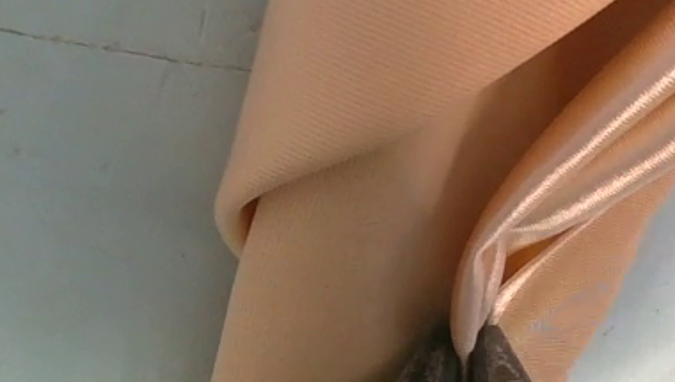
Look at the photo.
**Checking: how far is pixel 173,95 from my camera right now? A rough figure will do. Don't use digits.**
Ninety-eight millimetres.

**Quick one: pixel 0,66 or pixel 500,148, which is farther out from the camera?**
Pixel 500,148.

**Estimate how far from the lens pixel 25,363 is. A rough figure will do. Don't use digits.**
One hundred one millimetres.

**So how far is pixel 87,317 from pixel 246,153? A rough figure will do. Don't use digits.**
Twenty-nine millimetres.

